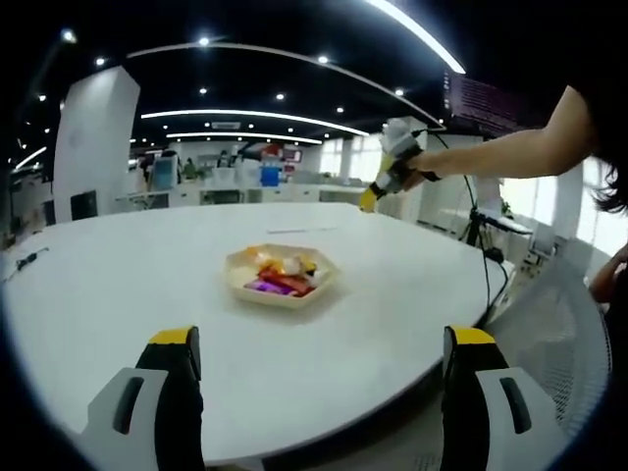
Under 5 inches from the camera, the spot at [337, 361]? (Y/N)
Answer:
N
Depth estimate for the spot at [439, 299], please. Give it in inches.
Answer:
about 13.3 inches
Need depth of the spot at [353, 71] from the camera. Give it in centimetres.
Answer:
about 238.0 centimetres
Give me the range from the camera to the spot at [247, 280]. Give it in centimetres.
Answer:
about 35.2 centimetres
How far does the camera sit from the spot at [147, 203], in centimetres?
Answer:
about 219.5 centimetres
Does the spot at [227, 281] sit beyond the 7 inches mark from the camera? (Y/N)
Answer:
Y
